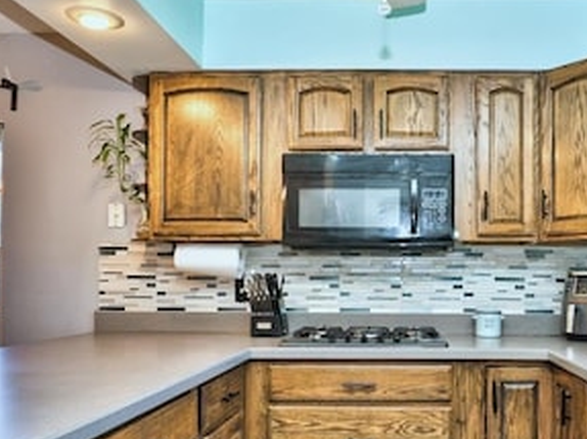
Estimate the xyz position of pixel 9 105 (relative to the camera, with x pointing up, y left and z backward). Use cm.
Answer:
(52, 131, -319)

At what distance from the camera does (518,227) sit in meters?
2.42

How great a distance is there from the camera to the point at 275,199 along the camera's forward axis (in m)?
2.64

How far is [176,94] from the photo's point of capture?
2.81 metres

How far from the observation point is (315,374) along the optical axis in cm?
223

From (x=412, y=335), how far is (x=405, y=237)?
42 cm

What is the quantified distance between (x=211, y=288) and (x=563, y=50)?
1.98 metres

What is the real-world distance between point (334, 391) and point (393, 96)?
1277 mm

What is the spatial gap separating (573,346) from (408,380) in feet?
2.23

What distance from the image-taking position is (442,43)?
270 cm

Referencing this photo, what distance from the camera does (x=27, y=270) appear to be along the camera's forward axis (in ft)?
10.2

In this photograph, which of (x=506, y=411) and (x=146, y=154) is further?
(x=146, y=154)

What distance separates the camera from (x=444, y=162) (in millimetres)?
2454

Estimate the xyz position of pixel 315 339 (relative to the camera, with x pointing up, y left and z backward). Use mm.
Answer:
(-496, -100, -2399)

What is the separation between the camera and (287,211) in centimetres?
257

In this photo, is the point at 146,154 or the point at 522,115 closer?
the point at 522,115

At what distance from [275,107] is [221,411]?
4.38 ft

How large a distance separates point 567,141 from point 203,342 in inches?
67.7

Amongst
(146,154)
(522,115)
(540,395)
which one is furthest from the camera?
(146,154)

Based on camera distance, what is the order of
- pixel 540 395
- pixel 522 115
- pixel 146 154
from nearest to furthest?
pixel 540 395, pixel 522 115, pixel 146 154

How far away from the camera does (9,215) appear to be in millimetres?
3134

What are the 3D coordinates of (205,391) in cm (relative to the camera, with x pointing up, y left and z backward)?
(-53, 26, -185)
